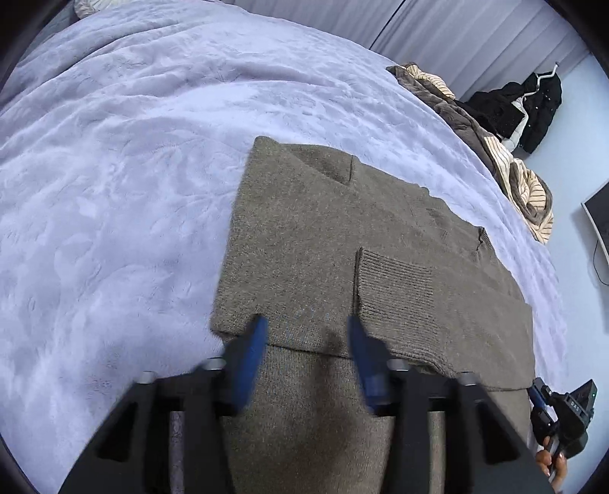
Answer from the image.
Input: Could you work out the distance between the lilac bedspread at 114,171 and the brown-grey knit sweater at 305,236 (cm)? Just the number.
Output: 16.4
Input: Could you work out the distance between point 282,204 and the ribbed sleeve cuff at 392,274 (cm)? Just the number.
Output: 10.0
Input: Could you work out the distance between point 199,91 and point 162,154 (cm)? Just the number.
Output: 15.3
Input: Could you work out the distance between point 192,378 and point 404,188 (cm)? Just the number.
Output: 25.3
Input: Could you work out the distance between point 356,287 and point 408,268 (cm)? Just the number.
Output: 6.1
